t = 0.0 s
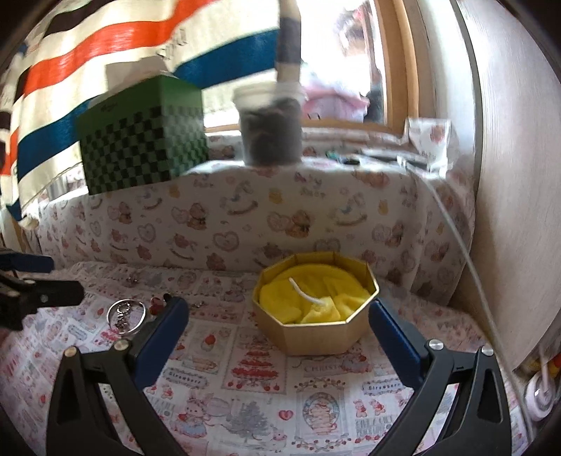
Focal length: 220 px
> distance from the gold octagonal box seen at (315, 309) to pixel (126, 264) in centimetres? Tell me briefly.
Straight line: 33.7 cm.
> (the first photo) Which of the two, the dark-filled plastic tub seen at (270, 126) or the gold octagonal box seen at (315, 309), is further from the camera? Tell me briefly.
Looks like the dark-filled plastic tub.
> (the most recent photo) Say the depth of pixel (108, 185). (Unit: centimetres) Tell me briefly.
Close to 22.6 cm.
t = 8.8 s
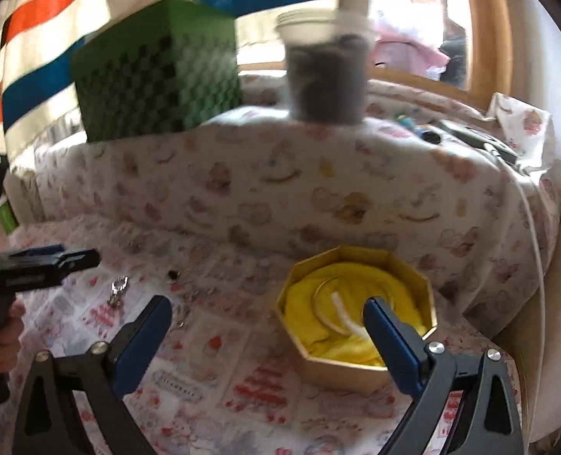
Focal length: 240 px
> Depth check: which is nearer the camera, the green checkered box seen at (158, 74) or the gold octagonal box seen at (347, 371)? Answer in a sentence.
The closer one is the gold octagonal box.
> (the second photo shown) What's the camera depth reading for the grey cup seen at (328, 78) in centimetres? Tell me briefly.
Around 16.6 cm.
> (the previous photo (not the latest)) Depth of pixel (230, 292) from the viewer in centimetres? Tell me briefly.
Maybe 26.1 cm.
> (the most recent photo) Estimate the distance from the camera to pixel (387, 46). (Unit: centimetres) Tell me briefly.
Somewhere near 25.2 cm.
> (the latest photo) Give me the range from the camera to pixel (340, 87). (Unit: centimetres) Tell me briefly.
Somewhere near 16.9 cm.
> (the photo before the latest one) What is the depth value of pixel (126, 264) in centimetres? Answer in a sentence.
The camera is 31.1 cm from pixel (126, 264).
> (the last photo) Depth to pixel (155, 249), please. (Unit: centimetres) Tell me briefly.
26.8 cm from the camera.
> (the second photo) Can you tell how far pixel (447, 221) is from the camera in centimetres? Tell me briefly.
About 18.0 cm.
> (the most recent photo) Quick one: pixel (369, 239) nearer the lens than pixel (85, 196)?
Yes.
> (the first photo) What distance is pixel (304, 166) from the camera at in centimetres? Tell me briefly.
Roughly 23.7 cm.
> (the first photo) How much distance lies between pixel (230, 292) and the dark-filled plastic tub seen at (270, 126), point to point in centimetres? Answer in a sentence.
The distance is about 20.8 cm.
